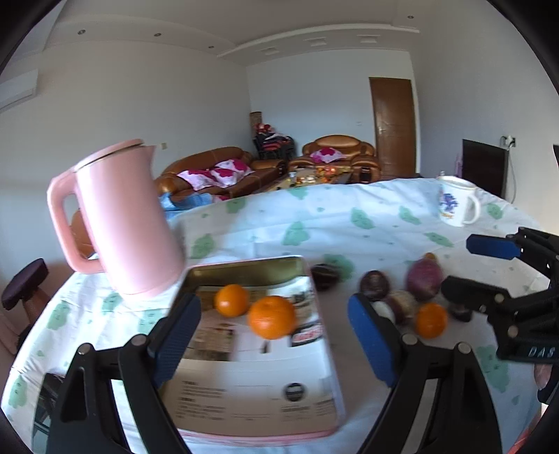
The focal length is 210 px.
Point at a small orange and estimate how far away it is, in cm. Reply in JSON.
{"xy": [272, 319], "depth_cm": 18.7}
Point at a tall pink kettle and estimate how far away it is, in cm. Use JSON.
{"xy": [135, 243], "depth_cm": 25.7}
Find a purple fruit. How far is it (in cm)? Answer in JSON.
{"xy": [423, 279], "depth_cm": 19.2}
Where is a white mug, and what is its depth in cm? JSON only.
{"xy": [455, 200], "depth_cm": 32.3}
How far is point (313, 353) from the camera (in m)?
0.18
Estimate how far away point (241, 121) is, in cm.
386.4
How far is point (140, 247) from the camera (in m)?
0.26
